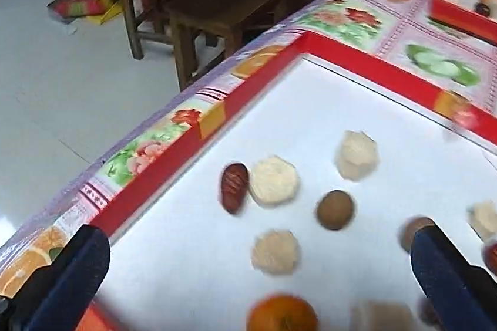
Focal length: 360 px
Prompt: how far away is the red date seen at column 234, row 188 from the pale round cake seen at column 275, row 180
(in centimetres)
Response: 2.4 cm

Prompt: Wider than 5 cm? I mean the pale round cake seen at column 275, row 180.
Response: no

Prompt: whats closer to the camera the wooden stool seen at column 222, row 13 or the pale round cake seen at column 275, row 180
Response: the pale round cake

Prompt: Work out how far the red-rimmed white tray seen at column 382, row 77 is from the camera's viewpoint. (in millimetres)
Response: 285 mm

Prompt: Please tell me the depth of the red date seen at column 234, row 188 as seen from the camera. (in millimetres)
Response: 206 mm

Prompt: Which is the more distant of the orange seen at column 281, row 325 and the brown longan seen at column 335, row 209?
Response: the brown longan

